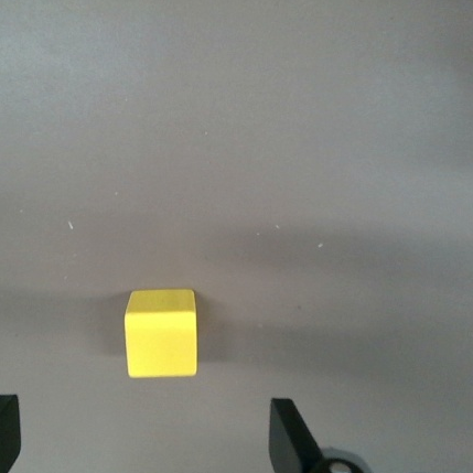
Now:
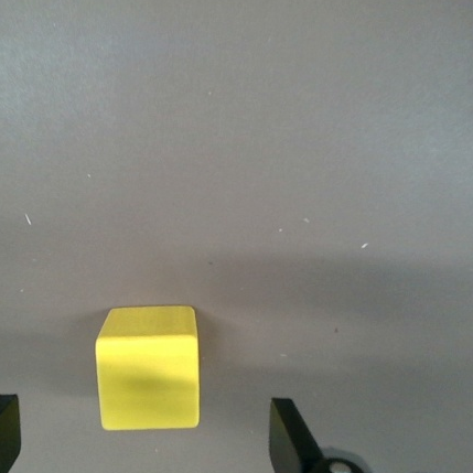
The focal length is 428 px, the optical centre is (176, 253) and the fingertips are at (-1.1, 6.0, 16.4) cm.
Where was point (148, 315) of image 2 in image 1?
[160, 296]
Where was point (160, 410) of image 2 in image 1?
[169, 364]
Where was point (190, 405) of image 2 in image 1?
[190, 361]
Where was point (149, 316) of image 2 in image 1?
[161, 297]
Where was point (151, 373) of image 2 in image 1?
[162, 340]
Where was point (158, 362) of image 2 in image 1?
[167, 332]
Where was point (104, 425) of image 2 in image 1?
[130, 373]
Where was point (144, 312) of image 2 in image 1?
[157, 294]
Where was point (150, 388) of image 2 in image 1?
[162, 349]
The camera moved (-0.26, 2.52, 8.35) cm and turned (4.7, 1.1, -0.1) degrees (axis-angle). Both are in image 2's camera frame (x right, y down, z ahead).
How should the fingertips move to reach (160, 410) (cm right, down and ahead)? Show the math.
In image 1: (169, 364)
Lens distortion: small
Without the rotation = (169, 364) rotated by (-4.7, -1.1, 0.1) degrees = (160, 402)
Shift in y = 402 - 410 = -8 px, too small to triangulate
Depth ≈ 20.9 cm
Right of the camera = (x - centre x) · depth / focal length = (160 - 176) · 20.9 / 428 = -0.8 cm
Down from the camera = (y - centre y) · depth / focal length = (410 - 253) · 20.9 / 428 = 7.7 cm
From the fingertips = (right, down, depth) - fingertips = (-0.8, 7.7, 20.9) - (-1.1, 6.0, 16.4) = (0.3, 1.7, 4.5) cm
Between the fingers? no
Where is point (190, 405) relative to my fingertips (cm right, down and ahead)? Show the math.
In image 1: (190, 361)
Lens distortion: small
Without the rotation = (190, 361) rotated by (-4.7, -1.1, 0.1) degrees = (182, 399)
Shift in x = 182 - 190 = -8 px, too small to triangulate
Depth ≈ 20.8 cm
Right of the camera = (x - centre x) · depth / focal length = (190 - 176) · 20.8 / 428 = 0.7 cm
Down from the camera = (y - centre y) · depth / focal length = (405 - 253) · 20.8 / 428 = 7.4 cm
From the fingertips = (right, down, depth) - fingertips = (0.7, 7.4, 20.8) - (-1.1, 6.0, 16.4) = (1.8, 1.4, 4.4) cm
Between the fingers? no
